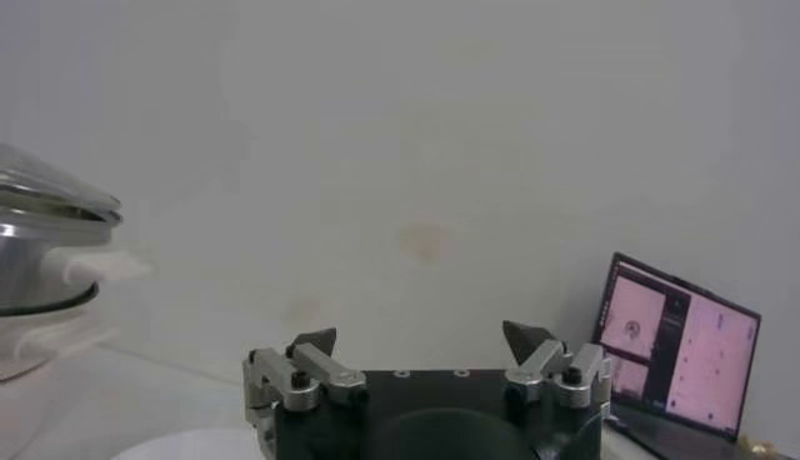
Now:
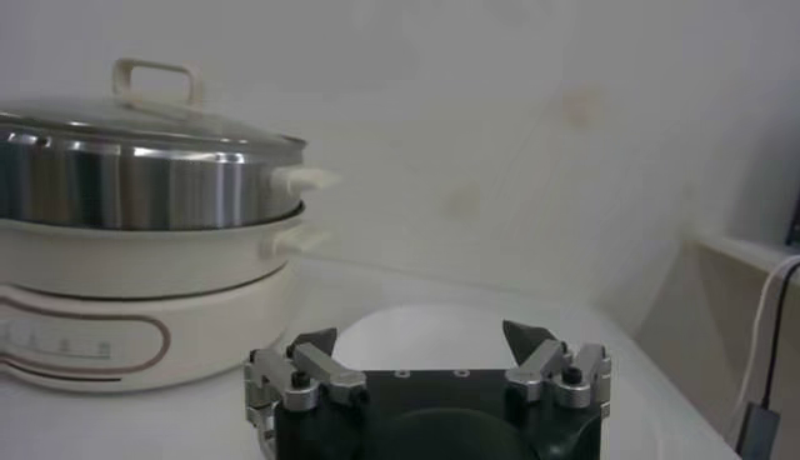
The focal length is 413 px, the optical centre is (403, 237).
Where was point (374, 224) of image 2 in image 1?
[199, 319]
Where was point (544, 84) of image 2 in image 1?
[400, 214]
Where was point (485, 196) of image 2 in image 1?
[328, 309]
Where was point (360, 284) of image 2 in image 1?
[159, 390]
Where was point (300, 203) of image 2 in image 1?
[90, 290]
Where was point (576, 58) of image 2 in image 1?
[431, 199]
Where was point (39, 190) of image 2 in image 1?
out of view
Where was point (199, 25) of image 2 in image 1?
[42, 57]
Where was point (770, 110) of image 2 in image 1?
[571, 278]
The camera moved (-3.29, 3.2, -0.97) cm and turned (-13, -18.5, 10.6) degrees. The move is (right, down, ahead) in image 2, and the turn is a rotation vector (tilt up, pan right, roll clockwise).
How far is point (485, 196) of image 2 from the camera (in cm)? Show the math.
In image 1: (328, 309)
Lens distortion: small
With the camera's turn undone = (328, 309) rotated by (13, 18.5, -10.6) degrees = (468, 214)
Shift in y = 214 - 196 = 18 px
Pixels from centre = 214 - 237 = -23 px
Depth = (focal length * move down - pixels from centre * move ahead) / shift = (413 * 3.2 - (-23) * (-0.97)) / 18 = (1321.6 - 22.31) / 18 = 1299.29 / 18 = 72.2 cm
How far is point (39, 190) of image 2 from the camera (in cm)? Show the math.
In image 1: out of view, so can't triangulate
Estimated depth ~ 28.3 cm
